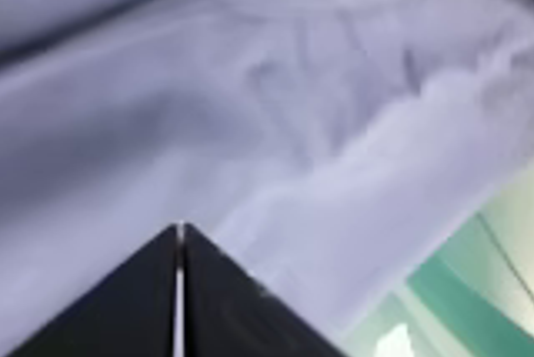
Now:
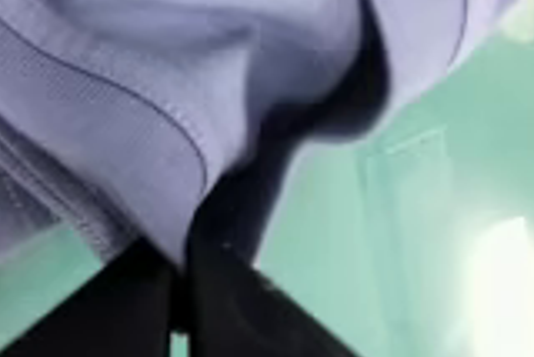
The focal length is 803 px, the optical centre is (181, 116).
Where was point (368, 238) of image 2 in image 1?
out of view
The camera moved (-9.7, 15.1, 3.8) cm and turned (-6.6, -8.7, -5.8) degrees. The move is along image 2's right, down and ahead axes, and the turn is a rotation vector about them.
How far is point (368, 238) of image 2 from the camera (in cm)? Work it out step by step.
In image 1: out of view, so can't triangulate
Depth ≈ 28.8 cm
